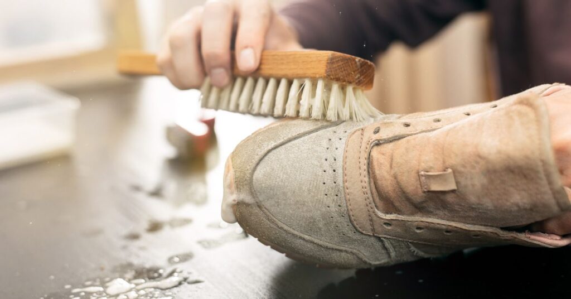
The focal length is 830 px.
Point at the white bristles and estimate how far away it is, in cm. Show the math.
Position in the image: (289, 99)
Opposite edges: (200, 90), (380, 112)
Size in the image = √((380 - 200)² + (112 - 90)²) = 181 px
Actual size ≈ 13.1 cm
Depth = focal length · actual size / size in the image = 830 · 13.1 / 181 = 60.1 cm
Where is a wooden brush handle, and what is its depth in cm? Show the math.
Position in the image: (277, 66)
Opposite edges: (117, 62), (373, 68)
Size in the image = √((373 - 117)² + (68 - 62)²) = 256 px
Actual size ≈ 18.2 cm
Depth = focal length · actual size / size in the image = 830 · 18.2 / 256 = 59.0 cm
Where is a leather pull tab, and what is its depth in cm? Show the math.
Position in the image: (438, 181)
Opposite edges: (420, 181), (455, 181)
Size in the image = 455 - 420 = 35 px
Actual size ≈ 2.2 cm
Depth = focal length · actual size / size in the image = 830 · 2.2 / 35 = 52.2 cm
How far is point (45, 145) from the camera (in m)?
0.86
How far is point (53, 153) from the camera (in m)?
0.87
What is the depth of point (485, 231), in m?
0.52
